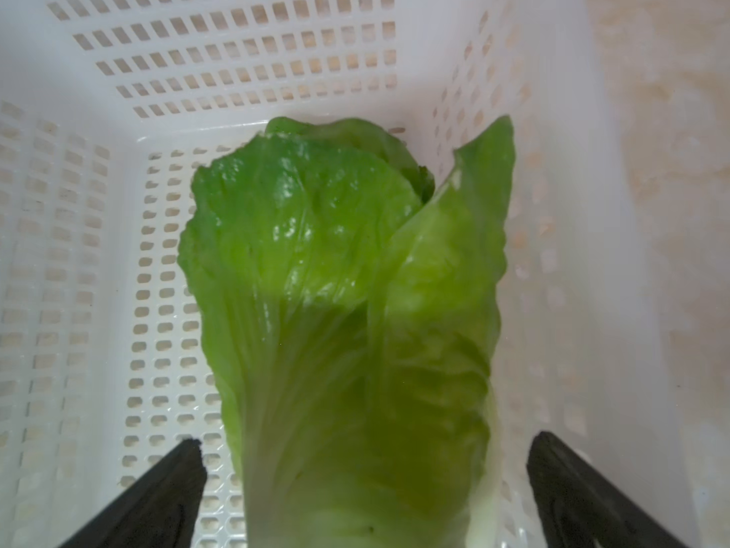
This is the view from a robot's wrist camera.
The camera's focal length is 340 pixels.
<question>Point to a green cabbage. If it isn't there, say "absent".</question>
<answer>(315, 267)</answer>
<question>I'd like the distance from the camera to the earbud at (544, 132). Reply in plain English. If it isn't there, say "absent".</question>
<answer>absent</answer>
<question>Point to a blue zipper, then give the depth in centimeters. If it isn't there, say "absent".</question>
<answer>absent</answer>
